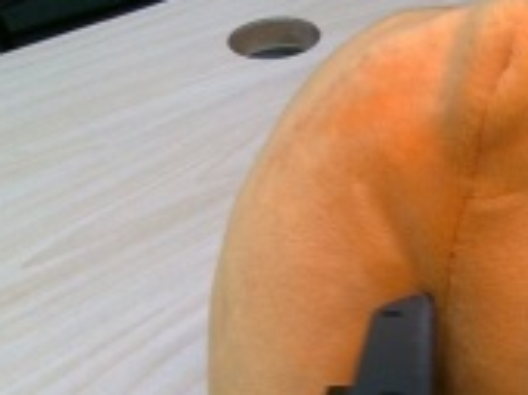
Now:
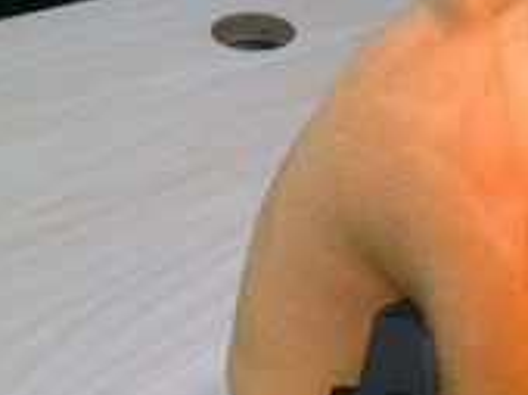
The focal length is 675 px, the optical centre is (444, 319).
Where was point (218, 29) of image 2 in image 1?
[238, 39]
